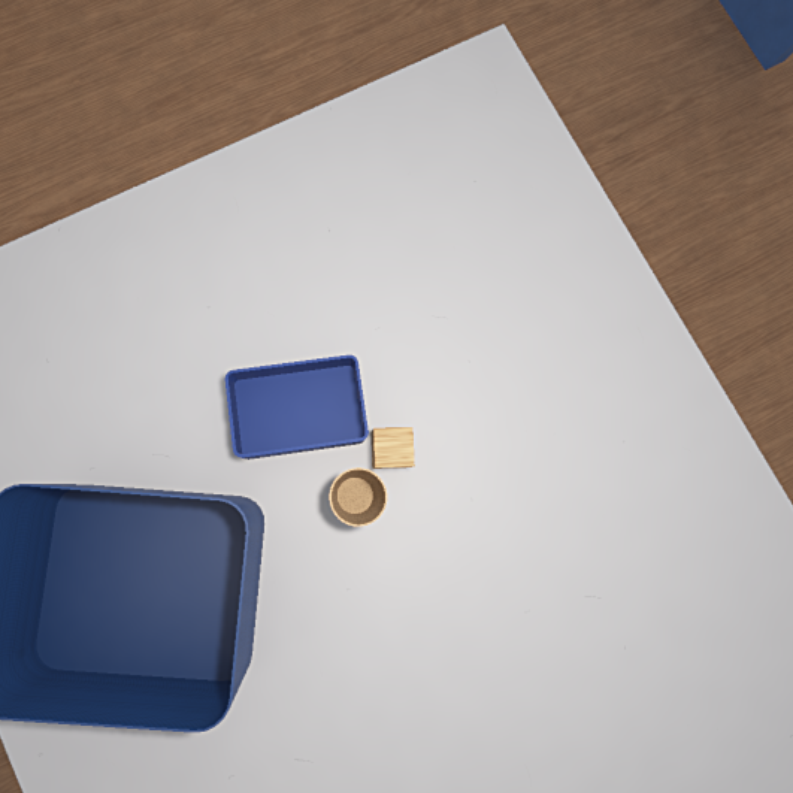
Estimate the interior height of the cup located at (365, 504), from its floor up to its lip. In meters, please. 0.078 m
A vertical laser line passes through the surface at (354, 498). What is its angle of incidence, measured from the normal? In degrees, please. 0 degrees
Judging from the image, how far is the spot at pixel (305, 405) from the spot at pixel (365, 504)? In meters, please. 0.122 m
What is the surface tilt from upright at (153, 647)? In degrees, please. 90 degrees
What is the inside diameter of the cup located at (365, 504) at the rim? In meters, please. 0.050 m
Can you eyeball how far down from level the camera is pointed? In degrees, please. 79 degrees
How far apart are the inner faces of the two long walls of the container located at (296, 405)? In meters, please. 0.083 m
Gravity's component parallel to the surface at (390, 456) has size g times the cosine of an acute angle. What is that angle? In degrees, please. 90 degrees
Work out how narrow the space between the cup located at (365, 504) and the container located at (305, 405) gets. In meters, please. 0.029 m
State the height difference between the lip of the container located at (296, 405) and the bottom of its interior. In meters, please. 0.039 m
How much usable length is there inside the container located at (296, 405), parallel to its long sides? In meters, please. 0.129 m
